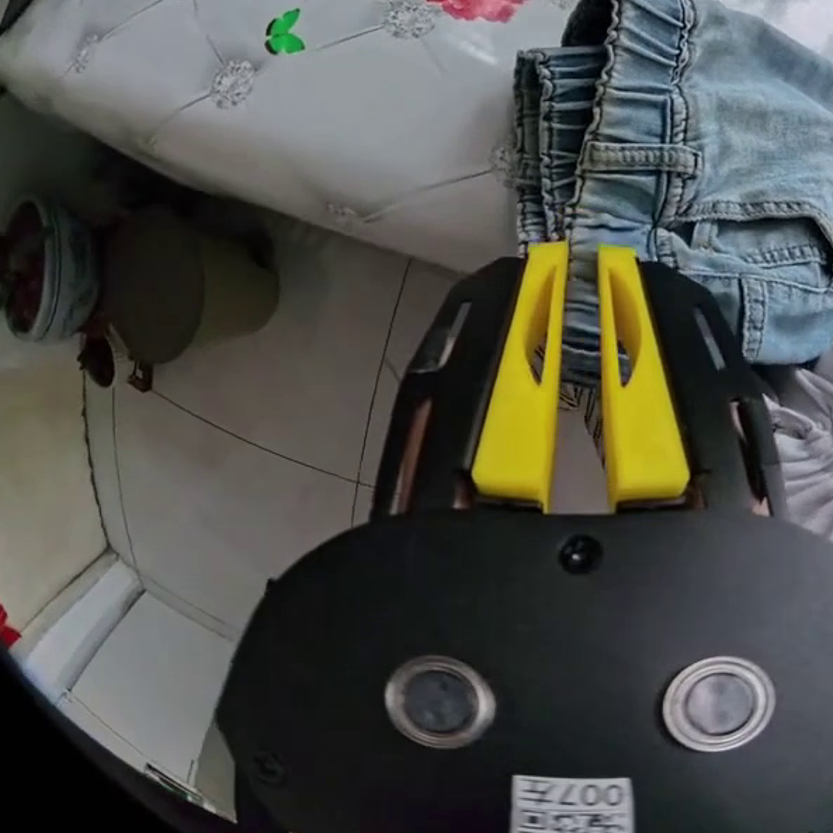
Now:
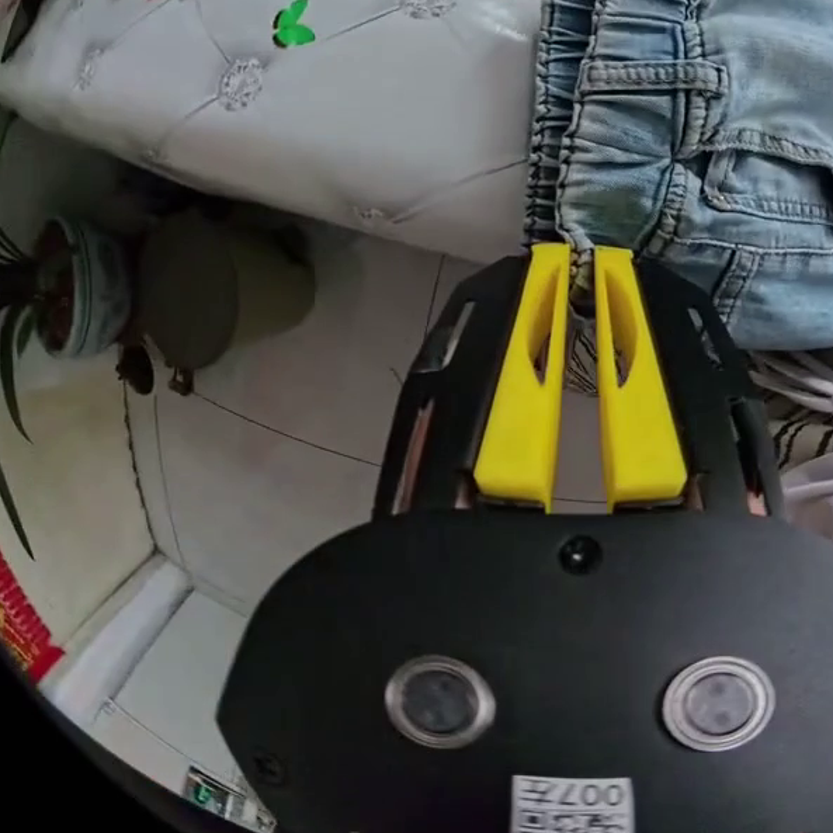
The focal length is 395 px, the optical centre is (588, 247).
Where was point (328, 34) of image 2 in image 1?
[316, 45]
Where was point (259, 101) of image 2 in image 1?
[249, 102]
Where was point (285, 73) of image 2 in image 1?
[275, 78]
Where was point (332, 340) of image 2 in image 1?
[293, 346]
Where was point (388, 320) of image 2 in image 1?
[350, 329]
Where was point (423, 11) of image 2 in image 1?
[404, 32]
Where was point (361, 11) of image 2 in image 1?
[348, 27]
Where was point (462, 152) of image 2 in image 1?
[432, 162]
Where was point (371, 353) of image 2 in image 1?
[332, 361]
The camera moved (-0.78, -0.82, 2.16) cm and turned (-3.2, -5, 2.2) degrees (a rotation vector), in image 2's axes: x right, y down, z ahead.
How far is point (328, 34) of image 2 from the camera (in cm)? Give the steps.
In image 1: (316, 45)
Lens distortion: too large to triangulate
Estimated depth ~ 17.6 cm
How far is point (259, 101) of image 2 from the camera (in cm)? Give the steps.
In image 1: (249, 102)
Lens distortion: too large to triangulate
Estimated depth ~ 16.6 cm
